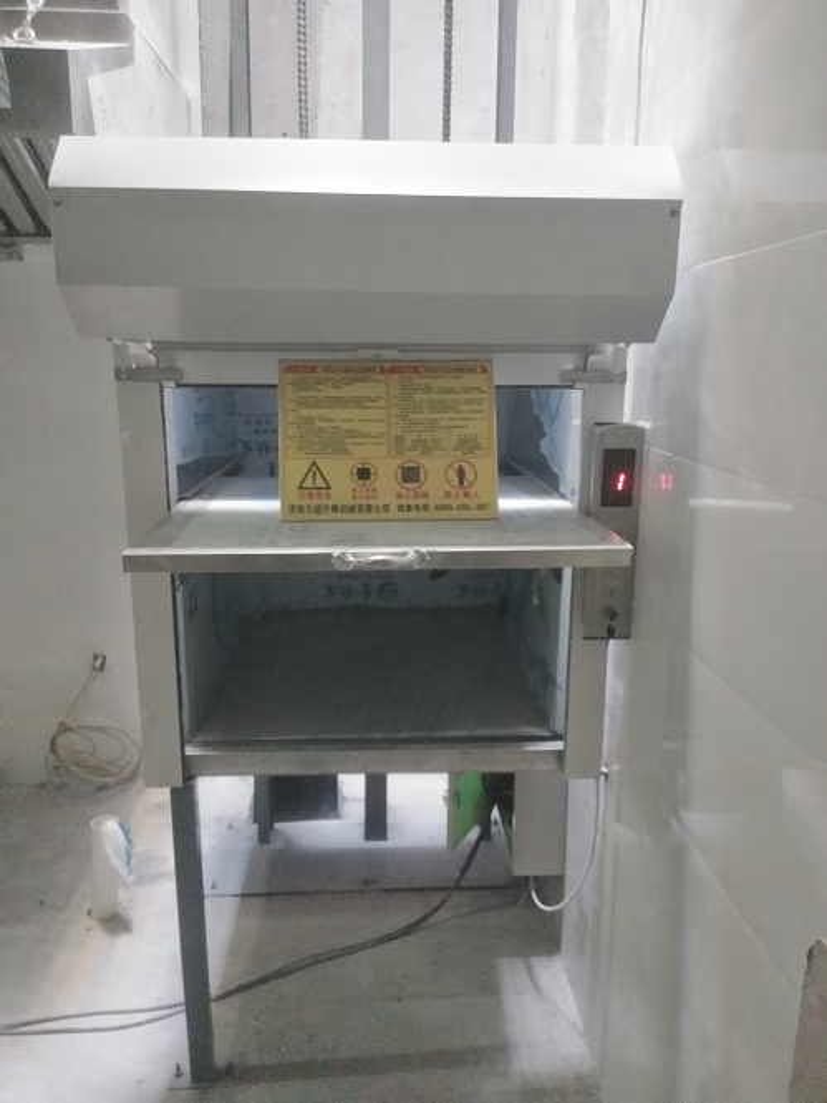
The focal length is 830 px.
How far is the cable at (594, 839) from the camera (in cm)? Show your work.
Endpoints: (608, 772), (529, 896)
Actual span ≈ 33.7 cm
Span in pixels = √((608 - 529)² + (896 - 772)²) = 147 px
Depth = focal length · actual span / span in pixels = 830 · 33.7 / 147 = 190.3 cm
